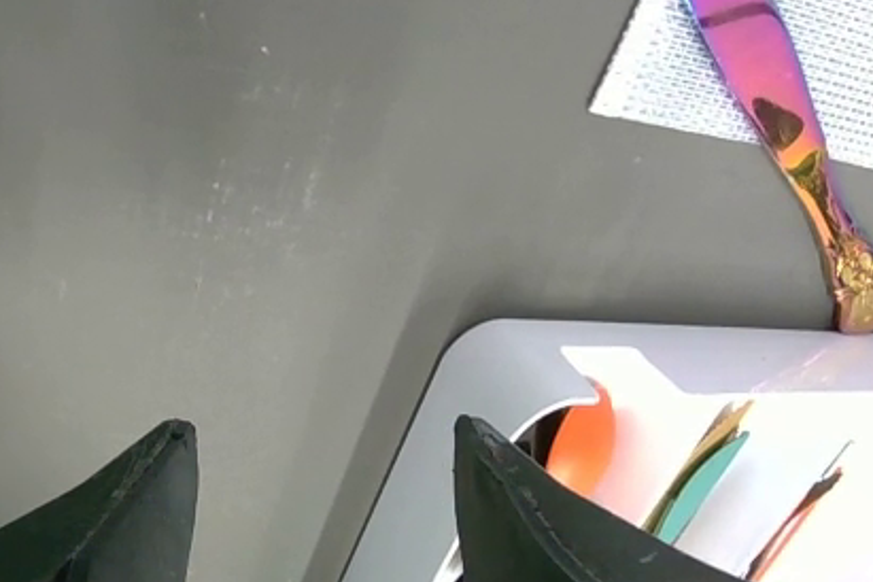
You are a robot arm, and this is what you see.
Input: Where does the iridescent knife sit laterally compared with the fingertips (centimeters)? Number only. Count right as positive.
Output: +10.9
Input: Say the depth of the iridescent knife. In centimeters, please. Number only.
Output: 20.9
